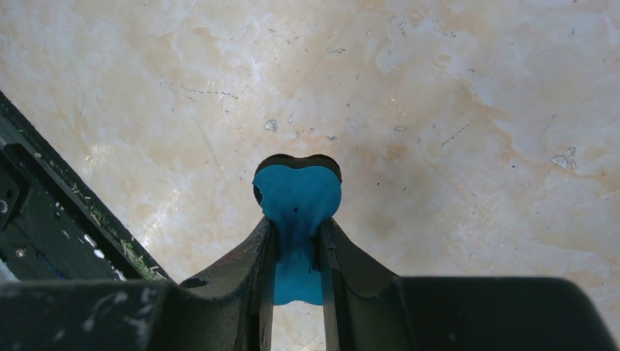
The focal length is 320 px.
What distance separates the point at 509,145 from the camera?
17.4cm

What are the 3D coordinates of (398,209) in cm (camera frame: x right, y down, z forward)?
(5.6, 2.0, 20.0)

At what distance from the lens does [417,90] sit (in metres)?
0.184

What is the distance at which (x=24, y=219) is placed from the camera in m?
0.316

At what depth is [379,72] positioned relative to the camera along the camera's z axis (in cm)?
18.9

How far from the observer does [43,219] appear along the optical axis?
309 mm

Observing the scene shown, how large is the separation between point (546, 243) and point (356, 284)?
161mm

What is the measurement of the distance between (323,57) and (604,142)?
0.520ft

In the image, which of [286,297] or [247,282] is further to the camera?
[286,297]

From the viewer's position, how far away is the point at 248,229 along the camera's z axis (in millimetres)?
238

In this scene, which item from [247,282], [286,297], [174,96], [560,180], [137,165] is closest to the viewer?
[247,282]

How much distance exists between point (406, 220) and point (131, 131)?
0.225 meters

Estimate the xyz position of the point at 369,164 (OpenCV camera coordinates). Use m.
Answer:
(0.038, -0.008, 0.201)

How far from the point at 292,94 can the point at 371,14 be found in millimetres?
68

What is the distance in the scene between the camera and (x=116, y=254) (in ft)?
0.966

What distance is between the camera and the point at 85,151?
27.9 centimetres

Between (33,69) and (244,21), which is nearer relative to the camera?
(244,21)

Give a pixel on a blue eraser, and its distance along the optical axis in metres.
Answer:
(298,195), 0.127 metres
